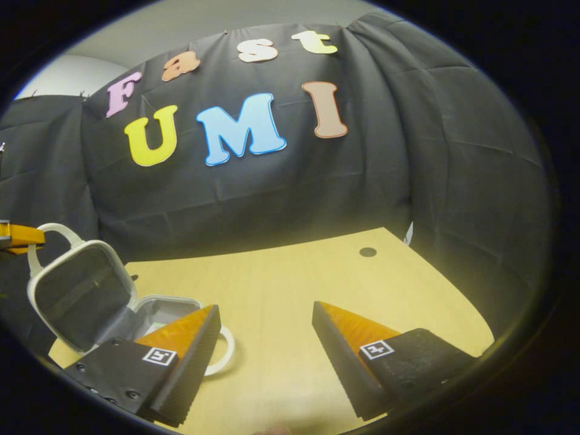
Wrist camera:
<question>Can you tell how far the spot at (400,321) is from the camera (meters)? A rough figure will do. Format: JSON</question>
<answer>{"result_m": 0.31}</answer>
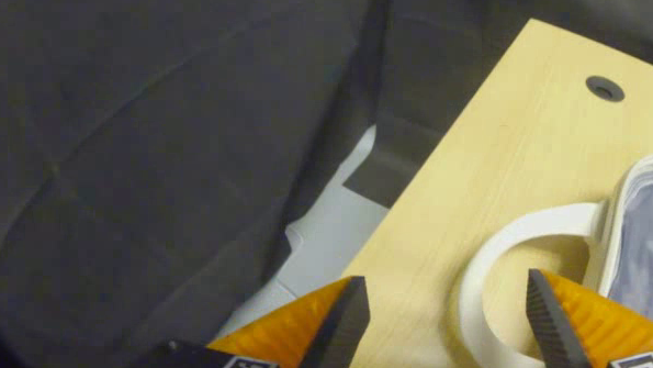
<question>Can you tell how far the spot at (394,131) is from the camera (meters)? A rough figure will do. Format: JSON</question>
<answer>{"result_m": 1.43}</answer>
